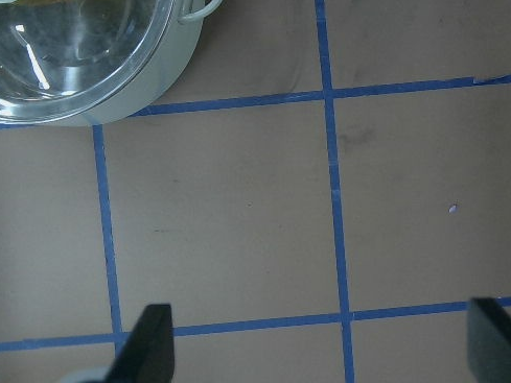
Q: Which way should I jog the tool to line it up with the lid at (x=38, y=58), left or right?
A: Left
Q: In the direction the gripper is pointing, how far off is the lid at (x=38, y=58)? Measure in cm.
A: 30.0 centimetres
